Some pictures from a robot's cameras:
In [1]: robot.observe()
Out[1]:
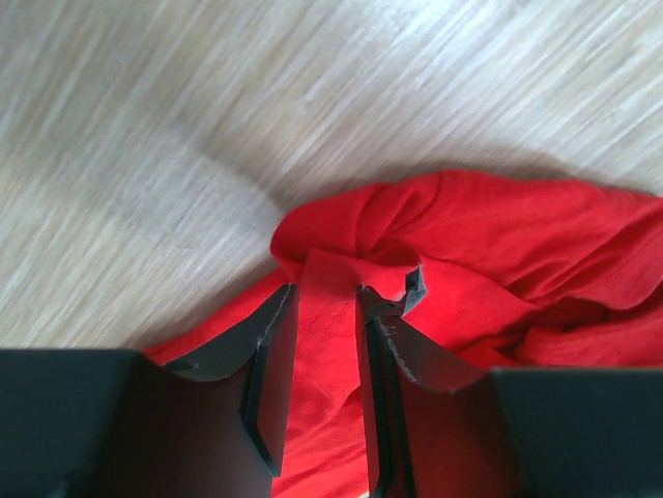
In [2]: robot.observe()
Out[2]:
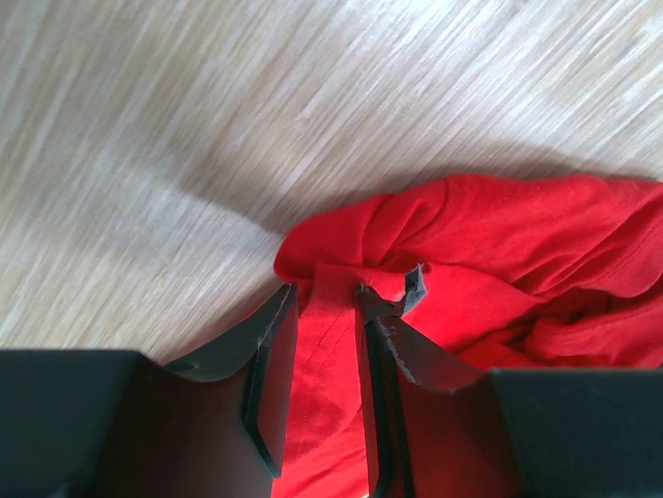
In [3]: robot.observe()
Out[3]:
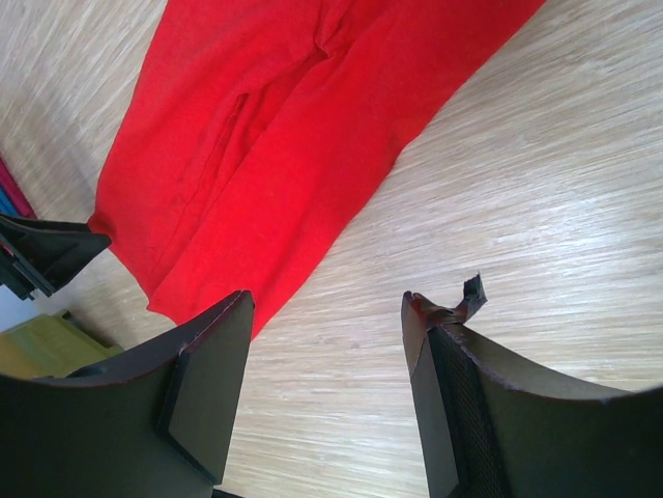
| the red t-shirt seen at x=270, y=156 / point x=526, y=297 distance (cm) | 19.0 |
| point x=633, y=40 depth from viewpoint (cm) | 17.0 |
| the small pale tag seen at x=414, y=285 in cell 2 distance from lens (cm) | 17.3 |
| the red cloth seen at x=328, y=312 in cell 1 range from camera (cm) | 17.3 |
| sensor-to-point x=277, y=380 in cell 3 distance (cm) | 41.9 |
